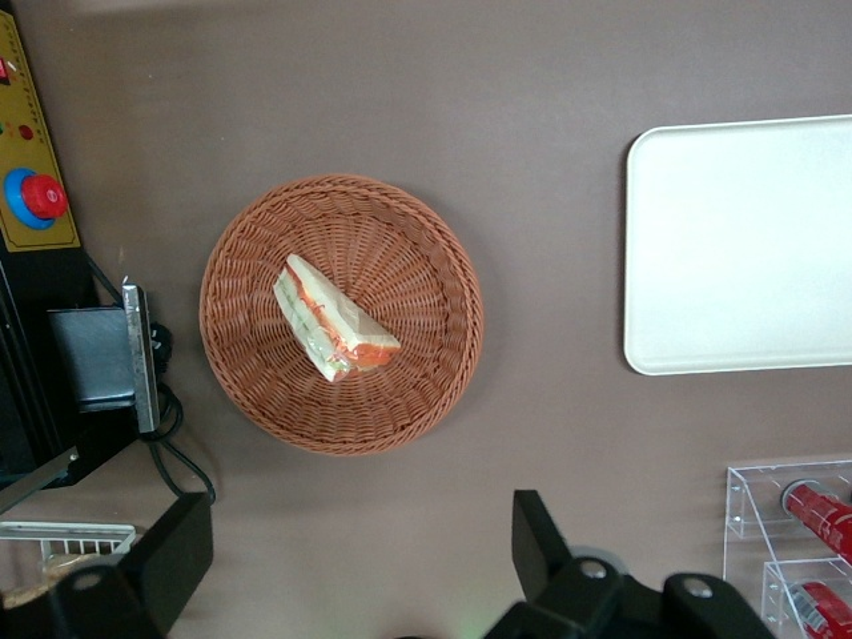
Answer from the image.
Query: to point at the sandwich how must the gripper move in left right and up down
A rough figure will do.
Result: Left by 8 cm and up by 1 cm
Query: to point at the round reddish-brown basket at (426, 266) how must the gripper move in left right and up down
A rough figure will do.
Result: Right by 1 cm and up by 5 cm
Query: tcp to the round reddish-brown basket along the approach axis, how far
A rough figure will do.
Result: 41 cm
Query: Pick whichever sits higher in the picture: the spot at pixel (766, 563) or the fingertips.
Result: The fingertips
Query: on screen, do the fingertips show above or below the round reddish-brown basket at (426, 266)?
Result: Below
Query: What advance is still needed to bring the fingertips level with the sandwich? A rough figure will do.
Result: 32 cm
